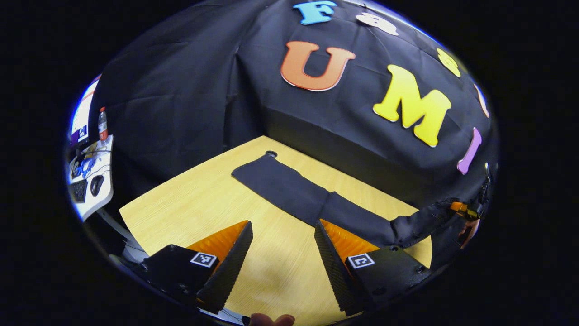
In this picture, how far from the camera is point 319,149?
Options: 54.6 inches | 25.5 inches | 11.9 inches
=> 25.5 inches
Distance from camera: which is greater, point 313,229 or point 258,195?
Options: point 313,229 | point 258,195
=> point 258,195
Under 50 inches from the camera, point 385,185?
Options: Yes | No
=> Yes
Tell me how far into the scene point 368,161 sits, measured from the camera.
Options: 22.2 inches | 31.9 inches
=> 22.2 inches
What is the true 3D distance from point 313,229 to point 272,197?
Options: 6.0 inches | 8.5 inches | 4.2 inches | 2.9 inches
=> 6.0 inches
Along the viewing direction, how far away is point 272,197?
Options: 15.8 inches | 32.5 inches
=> 15.8 inches
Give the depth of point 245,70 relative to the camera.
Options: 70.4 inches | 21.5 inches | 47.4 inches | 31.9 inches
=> 21.5 inches
